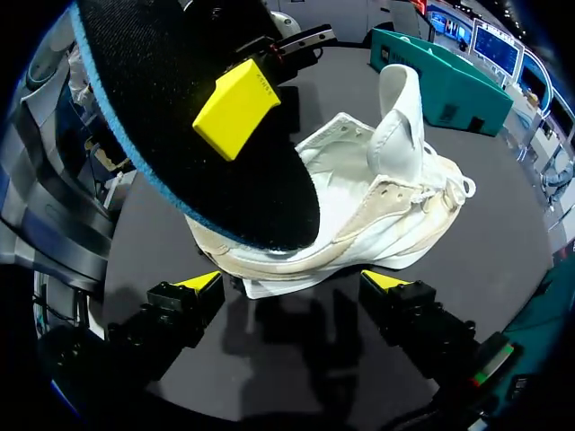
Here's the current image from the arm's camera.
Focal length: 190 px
What's the z-distance of pixel (135, 222) from the camera?
23.9cm.
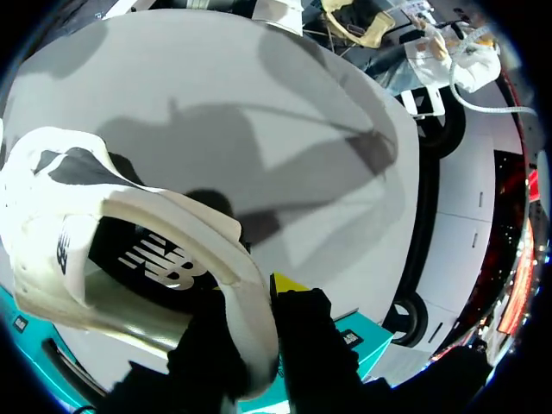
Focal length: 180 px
What's the z-distance of pixel (331, 247) from the camera?
32.0cm.
